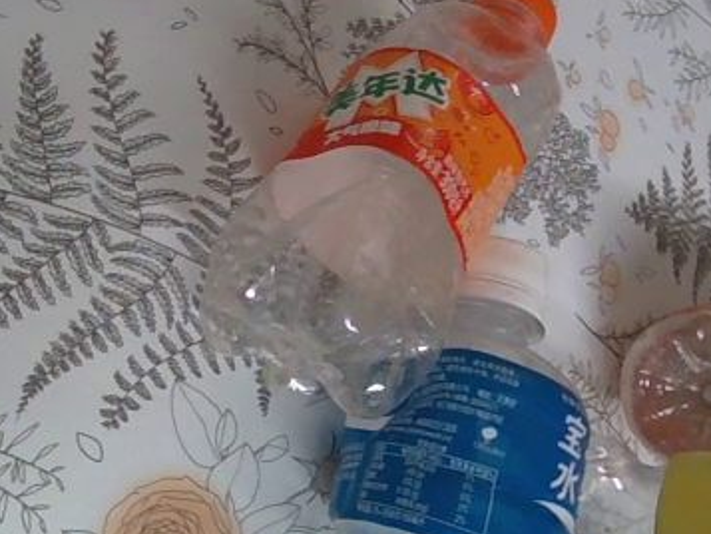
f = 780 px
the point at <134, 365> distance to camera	7.9 inches
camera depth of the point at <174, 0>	8.5 inches
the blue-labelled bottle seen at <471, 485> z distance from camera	7.3 inches
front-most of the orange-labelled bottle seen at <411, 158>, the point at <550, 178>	the orange-labelled bottle seen at <411, 158>
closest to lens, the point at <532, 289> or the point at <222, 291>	the point at <222, 291>
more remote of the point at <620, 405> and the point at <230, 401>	the point at <620, 405>
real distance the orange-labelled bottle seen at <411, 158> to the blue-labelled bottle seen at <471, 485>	3.0 inches
